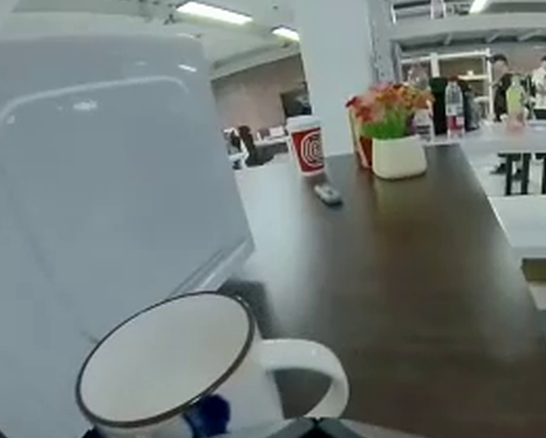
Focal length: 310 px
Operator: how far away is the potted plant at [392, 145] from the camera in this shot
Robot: 570 millimetres.
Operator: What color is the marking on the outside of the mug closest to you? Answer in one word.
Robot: Blue
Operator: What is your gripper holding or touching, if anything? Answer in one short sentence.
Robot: The gripper's tips are at the bottom edge by the white mug, but it isn't clear whether they're touching it.
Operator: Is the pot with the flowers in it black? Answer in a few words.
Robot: No, it's white.
